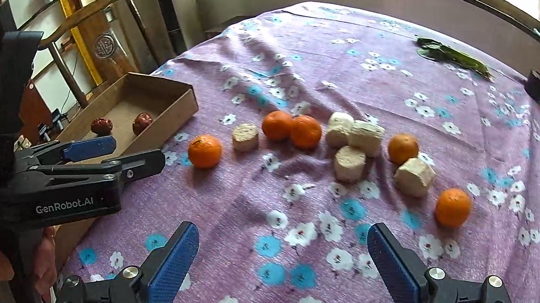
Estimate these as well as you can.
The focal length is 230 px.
Q1. Along the camera's depth axis, is the pale chunk closer or farther than the box near (165, 92)?
A1. Closer.

Q2. Does the pale chunk measure wider than 16 millimeters? (Y/N)
A2. Y.

Q3. To get to the pale chunk in this view, which way must the box near (165, 92) slide, left or right?
A3. Right.

Q4. vertically in the picture, does the pale chunk go down or up to reach the box near (165, 92)?
A4. Up.

